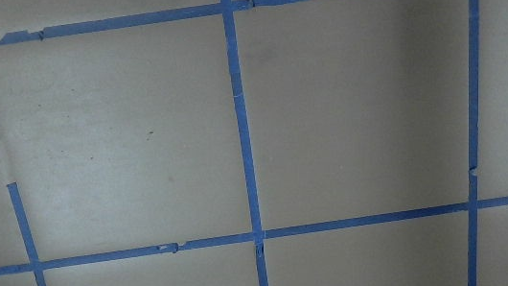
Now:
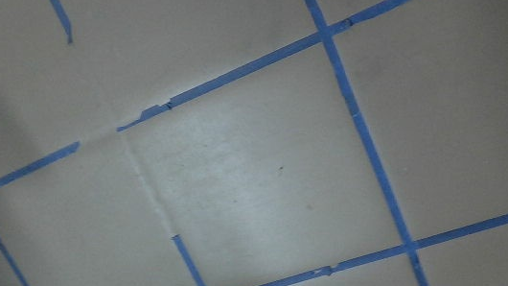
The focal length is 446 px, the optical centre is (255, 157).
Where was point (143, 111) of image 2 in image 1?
[7, 34]
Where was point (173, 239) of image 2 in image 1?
[8, 186]
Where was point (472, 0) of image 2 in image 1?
[362, 17]
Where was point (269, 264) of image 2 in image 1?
[114, 232]
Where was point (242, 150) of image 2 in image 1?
[112, 103]
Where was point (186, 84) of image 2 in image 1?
[66, 16]
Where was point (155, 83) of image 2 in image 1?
[30, 4]
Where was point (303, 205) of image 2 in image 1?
[164, 176]
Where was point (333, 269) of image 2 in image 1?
[179, 247]
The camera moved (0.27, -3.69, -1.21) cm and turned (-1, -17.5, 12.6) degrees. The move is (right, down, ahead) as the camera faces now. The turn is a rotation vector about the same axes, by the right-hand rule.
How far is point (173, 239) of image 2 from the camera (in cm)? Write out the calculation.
Match in image 1: (8, 186)
Lens distortion: small
With the camera's turn undone = (8, 186) rotated by (1, 17.5, -12.6) degrees = (173, 209)
Disparity in y = 209 - 239 = -30 px
Pixels from centre = 209 - 157 = 52 px
Depth = (focal length · move down - pixels from centre · move ahead) / disparity = (446 · (-3.69) - 52 · (-1.21)) / (-30) = (-1645.74 - (-62.92)) / (-30) = -1582.82 / (-30) = 52.8 cm
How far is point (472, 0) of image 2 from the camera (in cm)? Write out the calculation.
Match in image 1: (362, 17)
Lens distortion: small
With the camera's turn undone = (362, 17) rotated by (1, 17.5, -12.6) degrees = (482, -48)
Disparity in y = -48 - 0 = -48 px
Pixels from centre = -48 - 157 = -205 px
Depth = (focal length · move down - pixels from centre · move ahead) / disparity = (446 · (-3.69) - (-205) · (-1.21)) / (-48) = (-1645.74 - 248.05) / (-48) = -1893.79 / (-48) = 39.5 cm
